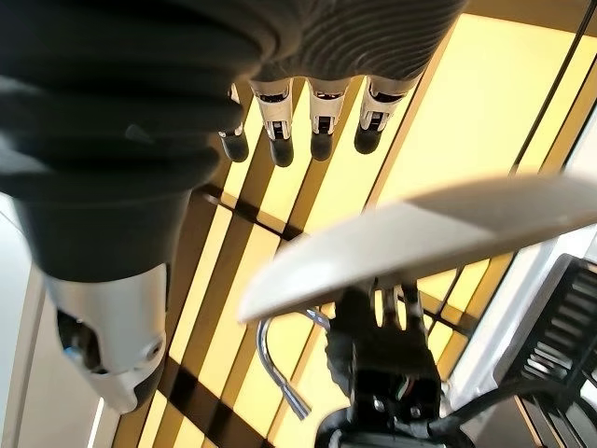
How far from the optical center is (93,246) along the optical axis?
60mm

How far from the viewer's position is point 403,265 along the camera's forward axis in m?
0.140

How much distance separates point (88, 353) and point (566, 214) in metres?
0.193

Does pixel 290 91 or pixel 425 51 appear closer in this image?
pixel 425 51

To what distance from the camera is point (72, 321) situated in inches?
2.76

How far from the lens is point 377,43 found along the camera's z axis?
7.3cm

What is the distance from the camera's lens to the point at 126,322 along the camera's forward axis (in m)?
0.074

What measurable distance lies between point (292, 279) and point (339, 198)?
76.2 cm

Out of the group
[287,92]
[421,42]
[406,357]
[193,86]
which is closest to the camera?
[193,86]

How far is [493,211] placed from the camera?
0.136m

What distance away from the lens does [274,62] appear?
78mm

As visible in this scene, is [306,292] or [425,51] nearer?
[425,51]

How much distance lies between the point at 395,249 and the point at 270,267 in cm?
7.5

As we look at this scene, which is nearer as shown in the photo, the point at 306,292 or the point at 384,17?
the point at 384,17

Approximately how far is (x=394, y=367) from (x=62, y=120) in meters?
0.197

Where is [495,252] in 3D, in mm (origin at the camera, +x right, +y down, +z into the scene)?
(112, 8, 157)

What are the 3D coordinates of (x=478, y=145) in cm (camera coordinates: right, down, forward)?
(47.6, -22.9, 72.7)

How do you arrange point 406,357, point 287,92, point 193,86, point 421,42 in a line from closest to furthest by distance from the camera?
point 193,86 → point 421,42 → point 287,92 → point 406,357

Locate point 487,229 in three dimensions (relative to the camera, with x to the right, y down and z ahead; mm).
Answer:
(93, -4, 135)

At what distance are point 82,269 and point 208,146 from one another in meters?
0.037

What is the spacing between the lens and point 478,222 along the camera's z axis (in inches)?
5.34

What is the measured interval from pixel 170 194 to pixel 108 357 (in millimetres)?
49

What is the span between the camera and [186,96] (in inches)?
2.06
